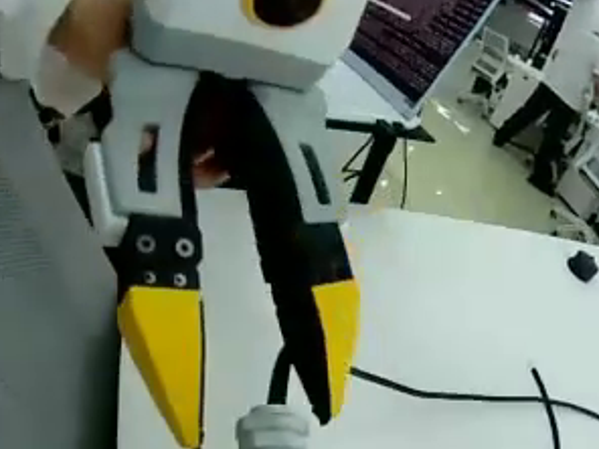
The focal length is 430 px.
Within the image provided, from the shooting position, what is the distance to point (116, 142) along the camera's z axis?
128 millimetres

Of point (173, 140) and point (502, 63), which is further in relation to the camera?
point (502, 63)

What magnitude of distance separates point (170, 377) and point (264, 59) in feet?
0.38

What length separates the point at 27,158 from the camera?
270 mm

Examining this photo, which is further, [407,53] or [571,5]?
[571,5]

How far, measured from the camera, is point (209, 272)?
444 millimetres

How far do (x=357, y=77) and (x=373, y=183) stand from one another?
0.709 ft

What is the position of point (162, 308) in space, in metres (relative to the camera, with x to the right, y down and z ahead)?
(-0.040, 0.024, 0.119)

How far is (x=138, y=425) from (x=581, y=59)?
3.71m

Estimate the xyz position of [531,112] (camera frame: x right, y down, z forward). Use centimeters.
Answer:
(203.7, -104.6, 329.7)

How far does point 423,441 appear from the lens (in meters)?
0.35

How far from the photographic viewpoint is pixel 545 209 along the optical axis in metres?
2.93

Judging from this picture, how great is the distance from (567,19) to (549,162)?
2.94 meters

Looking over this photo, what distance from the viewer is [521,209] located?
2.75 metres

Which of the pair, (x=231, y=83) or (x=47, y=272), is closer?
(x=231, y=83)

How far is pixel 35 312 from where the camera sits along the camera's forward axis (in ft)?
0.85

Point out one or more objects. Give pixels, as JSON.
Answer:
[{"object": "small white cable gland", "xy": [272, 447]}]

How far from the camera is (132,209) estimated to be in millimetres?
124
